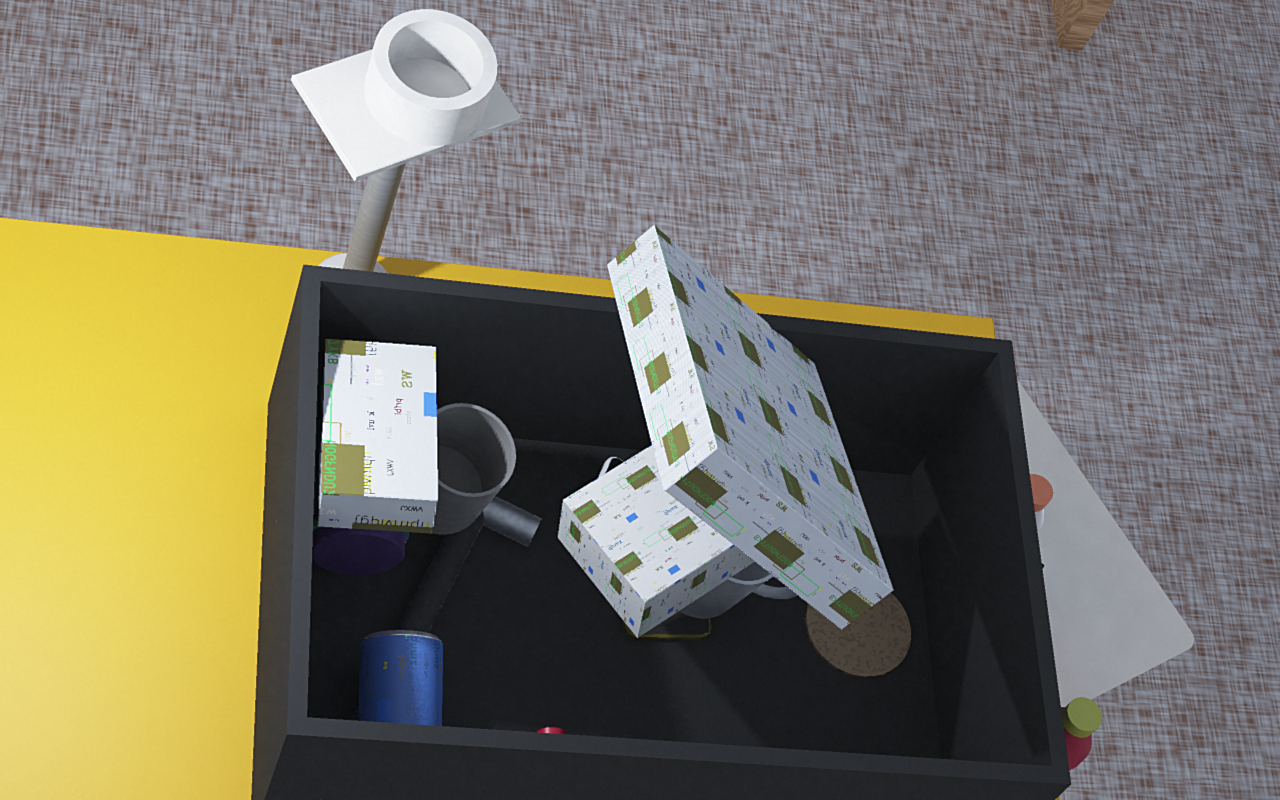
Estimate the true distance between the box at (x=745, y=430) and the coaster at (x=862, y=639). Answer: Best guess: 1.4 ft.
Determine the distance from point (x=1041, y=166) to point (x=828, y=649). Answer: Best guess: 5.0 ft.
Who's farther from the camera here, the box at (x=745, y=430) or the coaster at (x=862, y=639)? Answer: The coaster is more distant.
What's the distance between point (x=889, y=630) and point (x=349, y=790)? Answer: About 1.8 ft apart.
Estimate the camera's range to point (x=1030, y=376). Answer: 11.0 ft or so.
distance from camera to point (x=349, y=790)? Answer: The depth is 6.2 ft.
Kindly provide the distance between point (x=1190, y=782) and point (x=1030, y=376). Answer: About 1.9 ft, straight-line.
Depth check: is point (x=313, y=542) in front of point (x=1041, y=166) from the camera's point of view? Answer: yep
